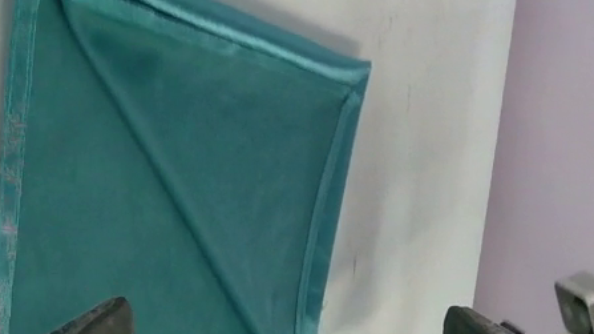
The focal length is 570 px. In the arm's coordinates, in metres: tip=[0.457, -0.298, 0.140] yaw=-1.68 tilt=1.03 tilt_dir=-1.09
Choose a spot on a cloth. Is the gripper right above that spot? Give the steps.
Cloth: at (184, 108)
Where the gripper would land: (27, 227)
Offset right in the picture ~ 0.081 m
Offset up in the picture ~ 0.035 m
Picture right, in the arm's axes = (cos(yaw), sin(yaw)) = (cos(-1.68), sin(-1.68)) = (-0.109, -0.994)
Picture up, in the arm's axes = (-sin(yaw), cos(yaw)) = (0.994, -0.109)
Move = offset right * picture right + offset up * picture up = 0.081 * (-0.109, -0.994) + 0.035 * (0.994, -0.109) = (0.026, -0.084) m
Target = tip + move = (0.457, -0.298) + (0.026, -0.084) = (0.483, -0.382) m
Distance to move = sqrt(0.026**2 + (-0.084)**2) = 0.088 m
Lined up (within 0.02 m)? 0.088 >= 0.02, so no
